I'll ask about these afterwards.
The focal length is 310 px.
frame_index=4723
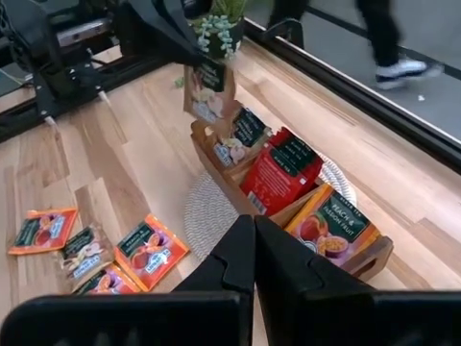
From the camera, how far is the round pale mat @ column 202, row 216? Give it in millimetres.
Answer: about 369 millimetres
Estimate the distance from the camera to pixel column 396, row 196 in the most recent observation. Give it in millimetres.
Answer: about 343 millimetres
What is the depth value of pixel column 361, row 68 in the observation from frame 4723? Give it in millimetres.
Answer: about 1868 millimetres
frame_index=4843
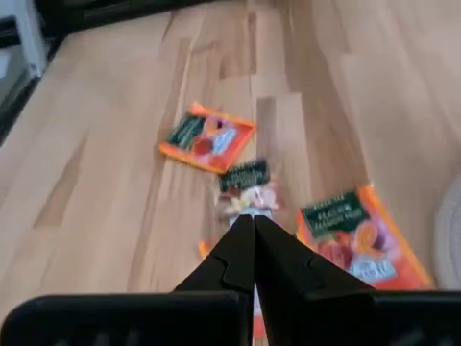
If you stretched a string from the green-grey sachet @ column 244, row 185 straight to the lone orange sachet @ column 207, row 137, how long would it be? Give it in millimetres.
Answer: about 67 millimetres
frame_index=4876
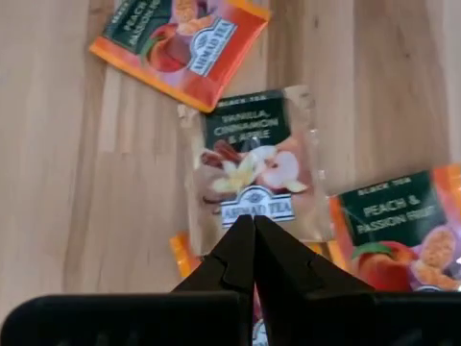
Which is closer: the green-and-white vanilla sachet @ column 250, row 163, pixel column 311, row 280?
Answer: pixel column 311, row 280
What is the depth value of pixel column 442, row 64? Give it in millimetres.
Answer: about 154 millimetres
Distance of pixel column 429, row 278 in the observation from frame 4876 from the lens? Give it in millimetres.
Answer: about 135 millimetres
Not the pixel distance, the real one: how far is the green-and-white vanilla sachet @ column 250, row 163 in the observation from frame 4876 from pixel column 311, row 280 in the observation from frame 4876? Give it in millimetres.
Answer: about 91 millimetres
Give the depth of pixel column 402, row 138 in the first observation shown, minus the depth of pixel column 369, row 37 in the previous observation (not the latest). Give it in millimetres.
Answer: 62 millimetres
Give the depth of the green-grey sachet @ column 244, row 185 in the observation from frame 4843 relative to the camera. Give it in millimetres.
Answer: about 257 millimetres
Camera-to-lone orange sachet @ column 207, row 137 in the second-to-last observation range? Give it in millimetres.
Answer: about 296 millimetres
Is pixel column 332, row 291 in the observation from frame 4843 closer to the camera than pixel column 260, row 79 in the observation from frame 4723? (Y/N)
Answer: Y
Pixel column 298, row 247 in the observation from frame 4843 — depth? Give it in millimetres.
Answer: about 78 millimetres
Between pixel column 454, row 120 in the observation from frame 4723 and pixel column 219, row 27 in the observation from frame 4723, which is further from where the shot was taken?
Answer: pixel column 454, row 120 in the observation from frame 4723
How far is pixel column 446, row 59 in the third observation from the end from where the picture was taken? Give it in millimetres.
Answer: about 1760 millimetres
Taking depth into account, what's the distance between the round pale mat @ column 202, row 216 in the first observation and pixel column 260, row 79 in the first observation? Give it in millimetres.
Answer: about 281 millimetres
